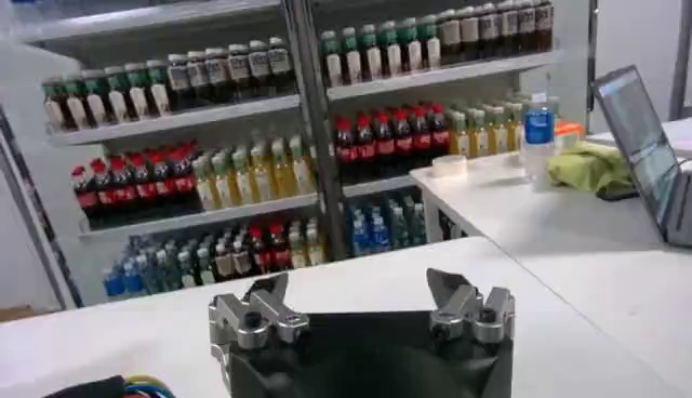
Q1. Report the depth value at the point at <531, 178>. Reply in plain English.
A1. The distance from the camera to the point at <531, 178> is 86 centimetres.

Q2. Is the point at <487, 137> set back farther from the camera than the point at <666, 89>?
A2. nope

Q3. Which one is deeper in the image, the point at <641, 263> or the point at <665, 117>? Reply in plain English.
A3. Ranking the point at <665, 117> and the point at <641, 263> by depth, the farther comes out as the point at <665, 117>.

